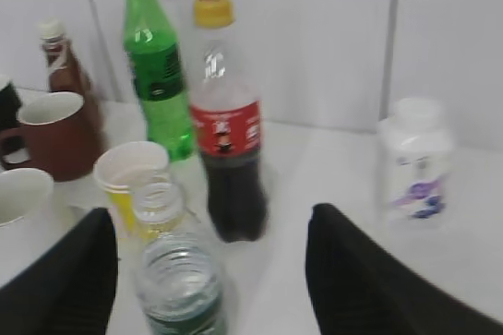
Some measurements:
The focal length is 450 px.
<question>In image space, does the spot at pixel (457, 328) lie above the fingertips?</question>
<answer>no</answer>
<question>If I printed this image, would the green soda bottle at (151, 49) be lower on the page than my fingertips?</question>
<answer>no</answer>
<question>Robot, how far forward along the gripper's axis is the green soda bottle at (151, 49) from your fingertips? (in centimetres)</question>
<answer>42.7 cm</answer>
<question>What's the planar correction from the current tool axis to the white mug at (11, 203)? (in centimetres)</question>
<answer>19.5 cm to the left / 16.4 cm down</answer>
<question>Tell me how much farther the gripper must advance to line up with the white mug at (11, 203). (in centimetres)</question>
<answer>29.4 cm</answer>
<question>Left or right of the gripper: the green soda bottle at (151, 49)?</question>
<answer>left</answer>
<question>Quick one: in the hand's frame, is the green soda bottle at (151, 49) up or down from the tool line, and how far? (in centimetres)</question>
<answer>4.0 cm down</answer>
